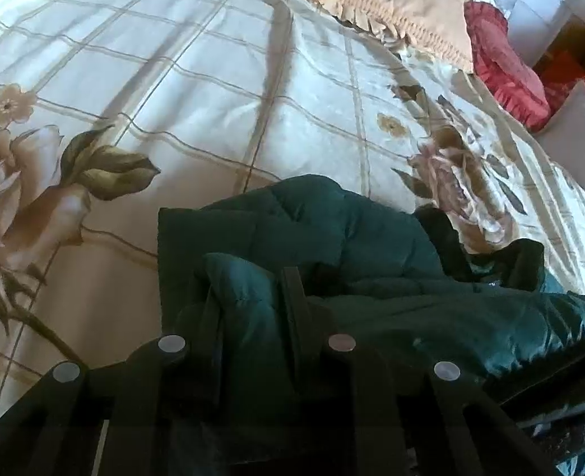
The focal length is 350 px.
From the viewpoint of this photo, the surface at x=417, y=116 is 406 millimetres away.
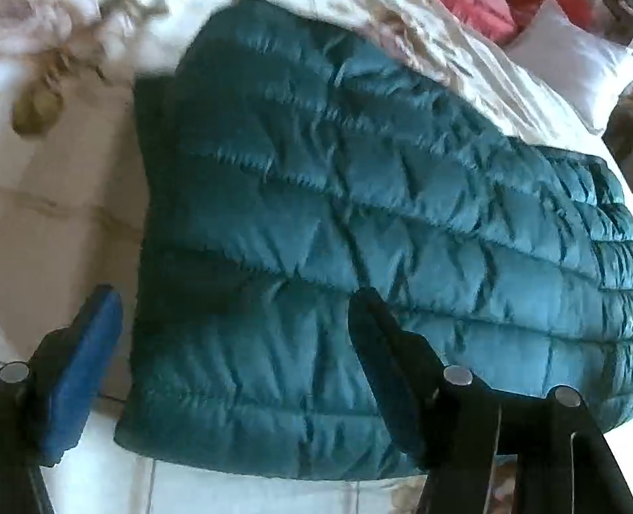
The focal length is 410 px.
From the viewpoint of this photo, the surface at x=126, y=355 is 180 millimetres away.
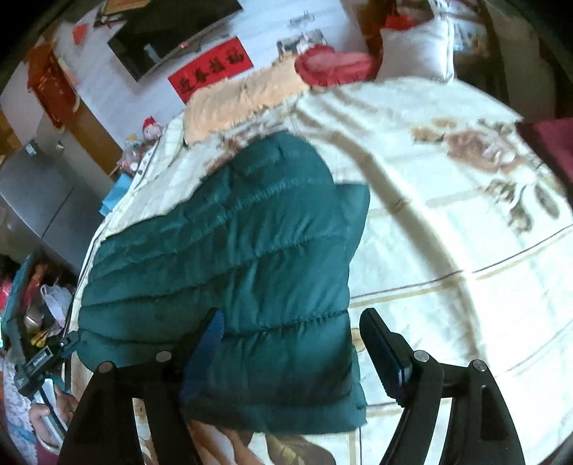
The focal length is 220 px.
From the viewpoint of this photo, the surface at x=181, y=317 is 150 millimetres away.
